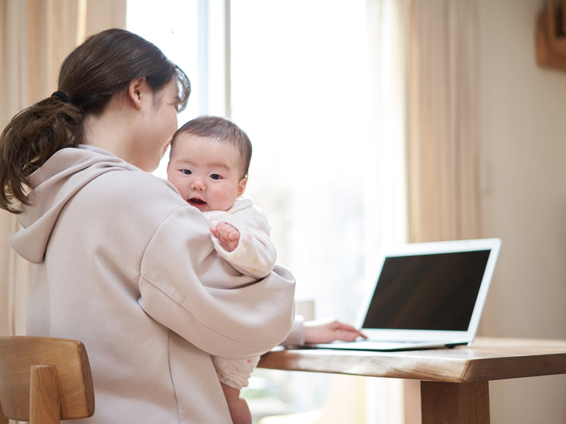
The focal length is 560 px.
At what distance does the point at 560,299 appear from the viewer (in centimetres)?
322

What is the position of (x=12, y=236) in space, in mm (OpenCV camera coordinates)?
(-488, 44, 1003)

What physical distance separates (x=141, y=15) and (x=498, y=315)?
7.19 feet

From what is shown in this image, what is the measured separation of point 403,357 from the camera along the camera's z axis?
105 cm

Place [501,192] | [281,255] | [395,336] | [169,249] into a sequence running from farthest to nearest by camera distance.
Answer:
[501,192], [281,255], [395,336], [169,249]

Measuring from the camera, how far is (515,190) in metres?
3.07

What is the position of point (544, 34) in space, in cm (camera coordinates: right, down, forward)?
(147, -100, 321)

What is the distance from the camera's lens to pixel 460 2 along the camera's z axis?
276cm

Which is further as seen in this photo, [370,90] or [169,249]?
[370,90]

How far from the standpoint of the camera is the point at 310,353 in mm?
1265

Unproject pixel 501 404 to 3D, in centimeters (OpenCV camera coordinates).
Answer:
(108, 95, 281)

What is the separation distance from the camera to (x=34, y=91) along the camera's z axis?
1633 mm

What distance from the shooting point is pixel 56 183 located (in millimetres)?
959

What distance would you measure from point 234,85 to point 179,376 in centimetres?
156

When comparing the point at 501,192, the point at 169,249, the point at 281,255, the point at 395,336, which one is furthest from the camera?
the point at 501,192

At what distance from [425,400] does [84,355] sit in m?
0.68

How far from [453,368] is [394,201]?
5.16ft

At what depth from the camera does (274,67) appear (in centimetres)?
236

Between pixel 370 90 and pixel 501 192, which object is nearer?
pixel 370 90

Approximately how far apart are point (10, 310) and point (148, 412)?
86cm

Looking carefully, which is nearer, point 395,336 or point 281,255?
point 395,336

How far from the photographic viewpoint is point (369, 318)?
5.56 ft

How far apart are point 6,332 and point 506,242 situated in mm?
2455
